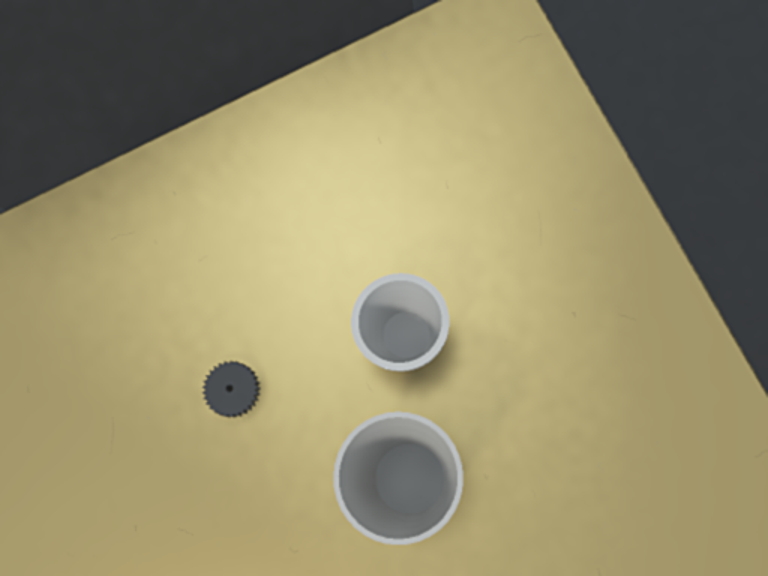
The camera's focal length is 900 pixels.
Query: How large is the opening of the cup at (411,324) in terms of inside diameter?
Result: 5.4 centimetres.
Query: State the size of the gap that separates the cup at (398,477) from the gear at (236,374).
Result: 9.2 centimetres.
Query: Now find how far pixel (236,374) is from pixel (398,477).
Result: 13.3 centimetres.
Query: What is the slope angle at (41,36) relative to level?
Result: 90°.
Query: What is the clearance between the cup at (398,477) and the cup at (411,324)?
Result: 3.4 centimetres.
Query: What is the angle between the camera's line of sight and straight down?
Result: 14°.
